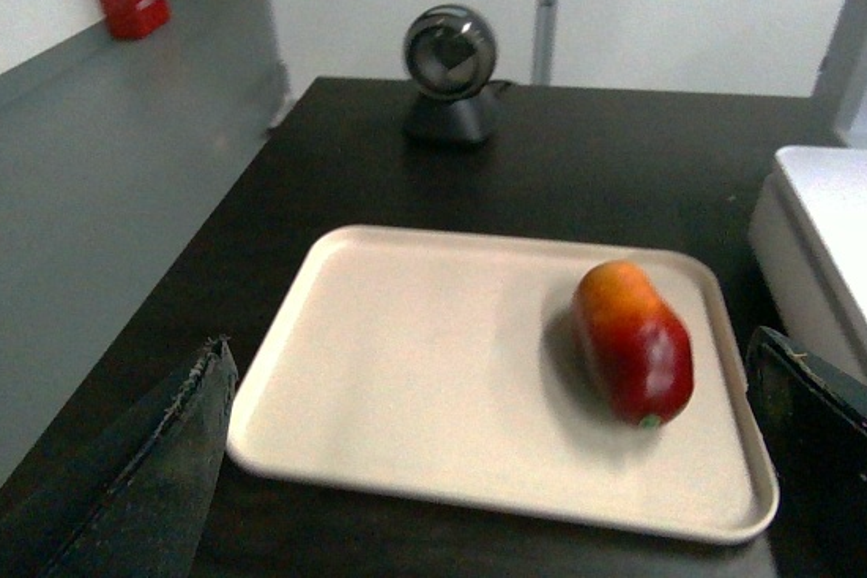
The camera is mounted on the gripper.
How would the gripper need to translate, in its own coordinates, for its tips to touch the beige tray @ (416, 374)?
left by 17 millimetres, down by 228 millimetres, forward by 225 millimetres

How far away from the fingertips is the dark red mango @ (636, 339)?
approximately 278 millimetres

